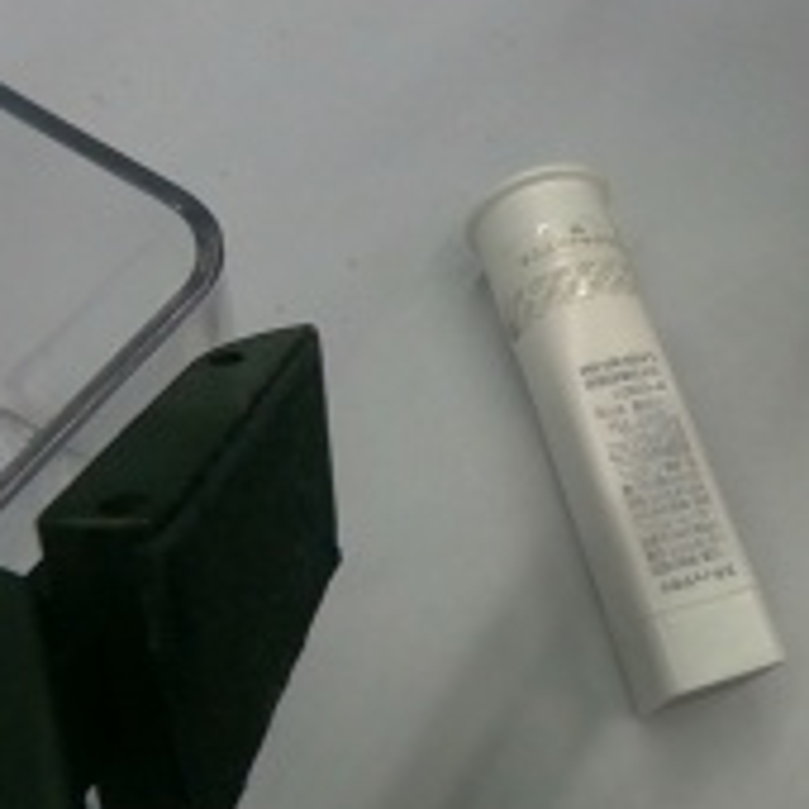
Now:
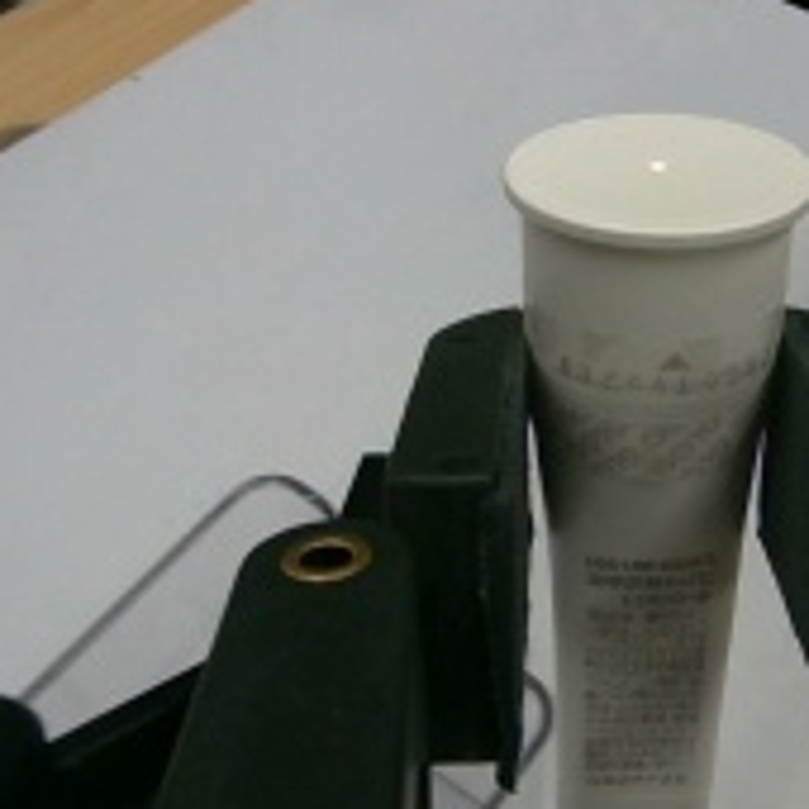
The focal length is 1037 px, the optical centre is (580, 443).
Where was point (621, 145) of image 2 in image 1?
moved
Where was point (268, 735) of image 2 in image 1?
on the gripper
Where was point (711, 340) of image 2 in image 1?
moved
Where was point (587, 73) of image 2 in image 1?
out of view
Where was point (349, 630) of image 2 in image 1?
on the gripper
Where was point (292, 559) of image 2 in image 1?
on the gripper
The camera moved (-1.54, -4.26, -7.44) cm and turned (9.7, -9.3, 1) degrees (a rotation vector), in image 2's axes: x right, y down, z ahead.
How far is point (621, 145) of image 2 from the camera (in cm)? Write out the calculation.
Match in image 1: it moved, so can't triangulate
Estimated depth ≈ 9.4 cm
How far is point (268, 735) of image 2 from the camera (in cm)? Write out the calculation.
Match in image 1: it moves with the camera, so can't triangulate
Estimated depth ≈ 5.8 cm
